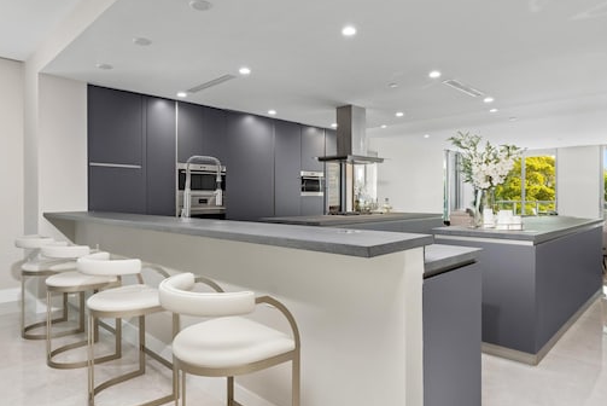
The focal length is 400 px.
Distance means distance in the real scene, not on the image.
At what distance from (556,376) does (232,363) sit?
7.48ft

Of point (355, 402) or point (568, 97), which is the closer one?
point (355, 402)

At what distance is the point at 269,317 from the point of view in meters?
2.02

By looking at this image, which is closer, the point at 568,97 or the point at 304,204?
the point at 568,97

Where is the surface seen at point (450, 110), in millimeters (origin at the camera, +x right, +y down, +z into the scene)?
(2135, -1337, 5711)

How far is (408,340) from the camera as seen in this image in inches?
58.5

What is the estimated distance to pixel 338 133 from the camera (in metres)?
5.44

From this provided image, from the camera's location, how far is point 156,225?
2286mm

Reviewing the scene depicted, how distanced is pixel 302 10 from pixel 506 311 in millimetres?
2507

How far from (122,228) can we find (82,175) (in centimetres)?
118

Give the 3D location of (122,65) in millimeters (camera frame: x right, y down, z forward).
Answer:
(-1680, -1273, 3688)

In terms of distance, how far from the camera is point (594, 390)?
2.33 m

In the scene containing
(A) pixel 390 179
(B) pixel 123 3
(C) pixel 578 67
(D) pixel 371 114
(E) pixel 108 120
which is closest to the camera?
(B) pixel 123 3

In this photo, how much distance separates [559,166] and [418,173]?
4734 millimetres

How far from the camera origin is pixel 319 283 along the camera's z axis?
1755mm

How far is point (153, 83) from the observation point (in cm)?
429

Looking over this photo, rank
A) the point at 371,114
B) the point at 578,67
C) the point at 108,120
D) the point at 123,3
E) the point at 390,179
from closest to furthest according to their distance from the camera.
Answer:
the point at 123,3
the point at 578,67
the point at 108,120
the point at 371,114
the point at 390,179

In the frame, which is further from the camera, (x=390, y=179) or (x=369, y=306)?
(x=390, y=179)

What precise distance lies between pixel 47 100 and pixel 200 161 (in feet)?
6.09

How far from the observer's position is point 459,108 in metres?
5.56

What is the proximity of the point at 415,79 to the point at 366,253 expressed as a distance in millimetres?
3317

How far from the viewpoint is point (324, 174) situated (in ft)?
22.8

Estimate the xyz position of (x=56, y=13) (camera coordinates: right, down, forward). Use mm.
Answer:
(-2032, -1552, 3266)
